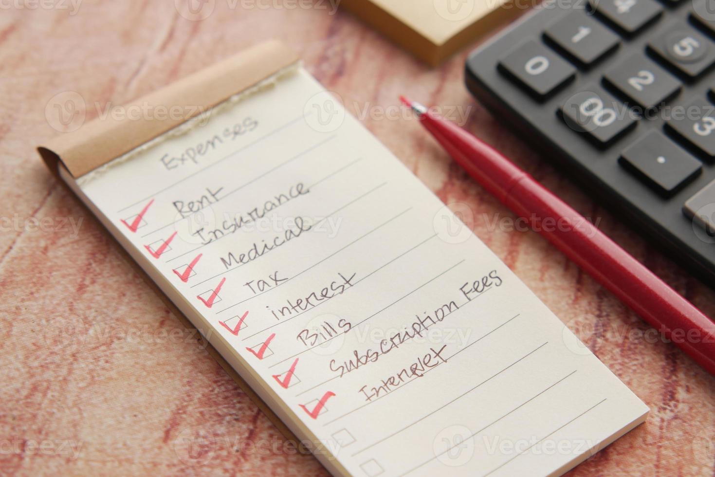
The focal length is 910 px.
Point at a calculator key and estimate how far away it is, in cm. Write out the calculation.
Location: (661, 163)
Opposite edges: (626, 149), (696, 176)
Size in pixels = √((696 - 626)² + (176 - 149)²) = 75 px
Real size ≈ 1.6 cm
Depth = focal length × real size / size in pixels = 910 × 1.6 / 75 = 19.4 cm
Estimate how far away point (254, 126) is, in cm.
20.6
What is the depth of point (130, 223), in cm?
19.0
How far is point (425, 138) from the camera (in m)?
0.215
